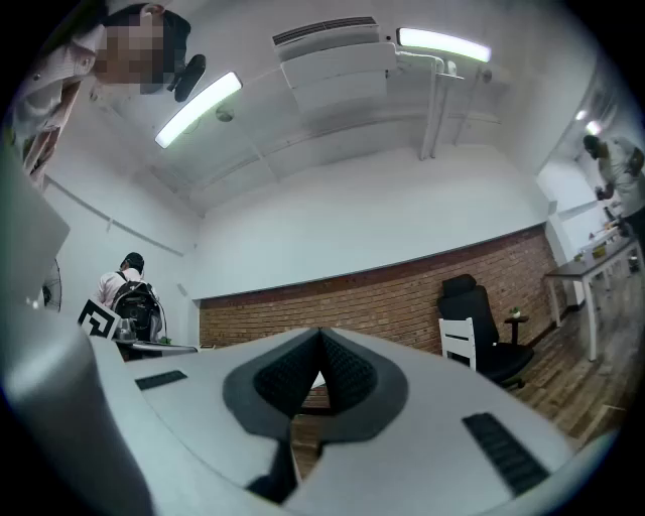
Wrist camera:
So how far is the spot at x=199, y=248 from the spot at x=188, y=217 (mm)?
684
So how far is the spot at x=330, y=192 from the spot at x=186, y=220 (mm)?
2628
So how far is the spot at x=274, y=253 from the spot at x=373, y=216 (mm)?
1196
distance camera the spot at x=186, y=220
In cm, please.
221.8
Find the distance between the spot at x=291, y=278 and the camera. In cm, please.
158.1
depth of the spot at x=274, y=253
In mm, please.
1745
